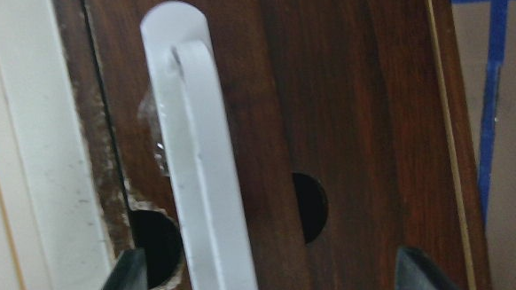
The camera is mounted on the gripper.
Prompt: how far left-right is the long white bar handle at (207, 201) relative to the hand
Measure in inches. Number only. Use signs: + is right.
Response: -0.9

